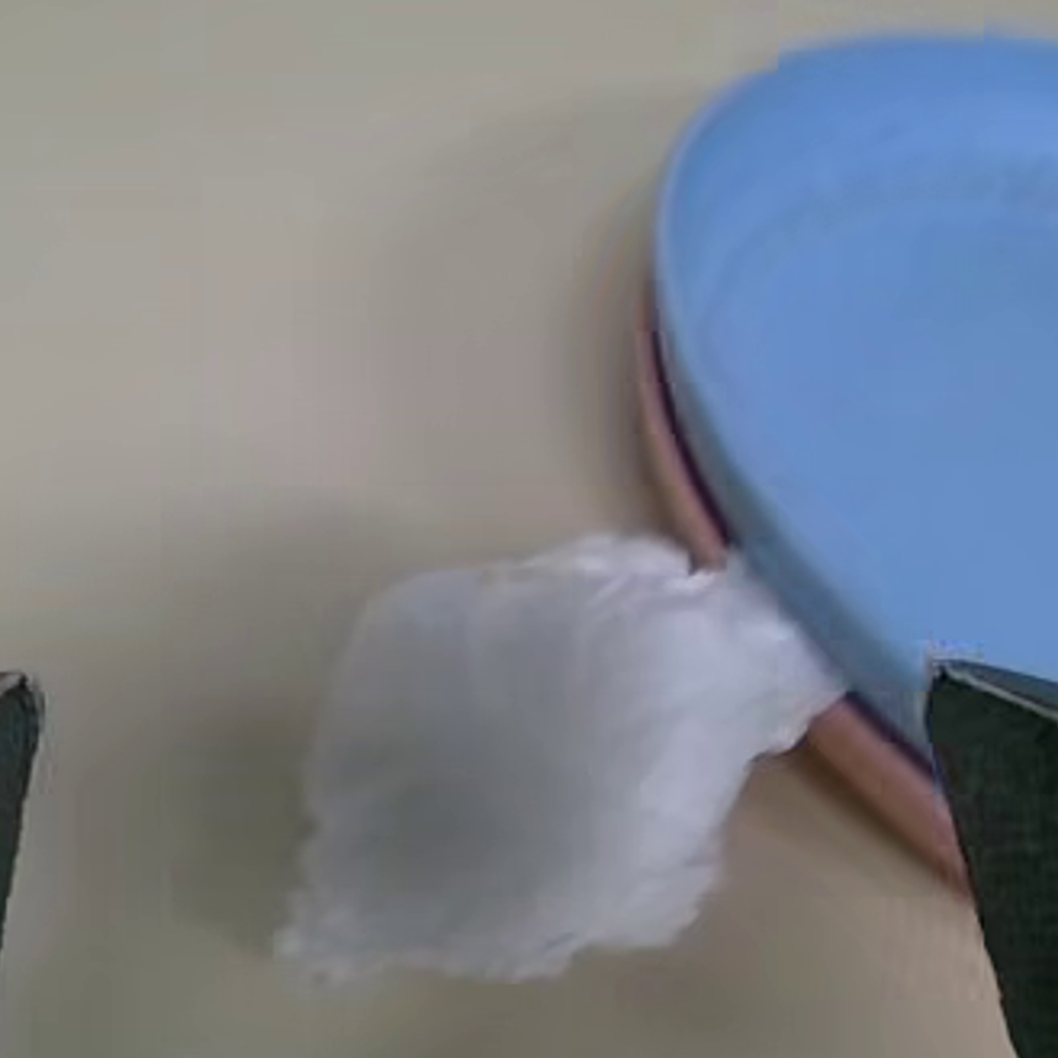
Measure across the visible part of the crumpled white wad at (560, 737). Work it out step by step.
Real size ~ 5.0 cm
Opposite edges: (556, 974), (565, 546)
Size in pixels = sqrt((565 - 556)**2 + (974 - 546)**2) = 428 px
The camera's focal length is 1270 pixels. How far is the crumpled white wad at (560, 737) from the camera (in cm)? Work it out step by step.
Depth = focal length * real size / size in pixels = 1270 * 5.0 / 428 = 14.8 cm
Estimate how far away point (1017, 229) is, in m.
0.262
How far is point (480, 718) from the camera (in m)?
0.144
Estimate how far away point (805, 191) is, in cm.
24.3
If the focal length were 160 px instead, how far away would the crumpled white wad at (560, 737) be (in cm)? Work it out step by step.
Depth = focal length * real size / size in pixels = 160 * 5.0 / 428 = 1.9 cm
